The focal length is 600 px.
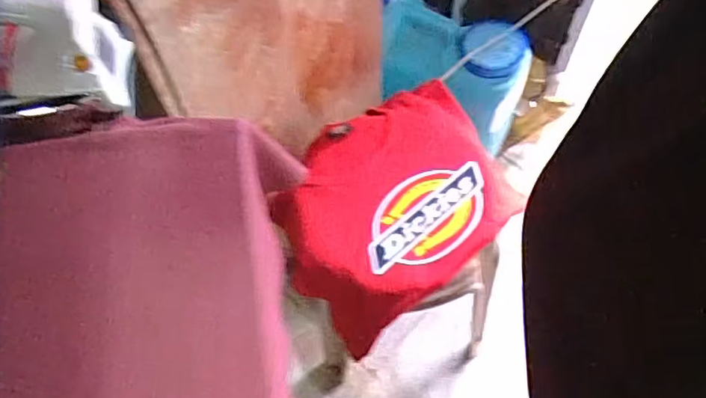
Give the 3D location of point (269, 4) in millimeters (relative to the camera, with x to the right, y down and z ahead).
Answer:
(-107, -250, 770)

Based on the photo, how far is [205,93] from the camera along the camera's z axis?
77.0 centimetres

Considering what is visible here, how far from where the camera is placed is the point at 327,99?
107.7 centimetres

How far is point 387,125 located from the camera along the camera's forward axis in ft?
3.327

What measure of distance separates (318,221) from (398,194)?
5.19 inches

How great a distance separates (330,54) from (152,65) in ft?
1.180

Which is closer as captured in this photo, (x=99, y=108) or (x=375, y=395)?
(x=99, y=108)

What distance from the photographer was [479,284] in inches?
35.51

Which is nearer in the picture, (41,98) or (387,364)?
(41,98)

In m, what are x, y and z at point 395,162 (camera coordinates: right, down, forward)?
(0.069, -0.059, 0.980)

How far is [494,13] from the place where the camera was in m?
1.470

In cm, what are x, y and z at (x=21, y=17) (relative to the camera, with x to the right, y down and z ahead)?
(-25.5, -13.9, 46.0)

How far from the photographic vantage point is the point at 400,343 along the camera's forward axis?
1199mm

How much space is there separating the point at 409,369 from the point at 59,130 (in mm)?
863

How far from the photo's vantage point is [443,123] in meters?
1.059

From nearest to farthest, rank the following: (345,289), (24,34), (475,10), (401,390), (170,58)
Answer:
1. (24,34)
2. (170,58)
3. (345,289)
4. (401,390)
5. (475,10)

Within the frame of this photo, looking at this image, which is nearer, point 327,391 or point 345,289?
point 345,289

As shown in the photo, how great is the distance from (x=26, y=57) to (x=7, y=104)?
0.152 feet

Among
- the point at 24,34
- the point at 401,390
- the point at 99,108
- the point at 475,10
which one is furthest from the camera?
the point at 475,10

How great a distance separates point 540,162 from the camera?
58.34 inches

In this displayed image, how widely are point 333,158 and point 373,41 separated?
8.77 inches

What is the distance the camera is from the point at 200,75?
747 mm

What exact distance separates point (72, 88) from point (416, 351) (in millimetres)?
883
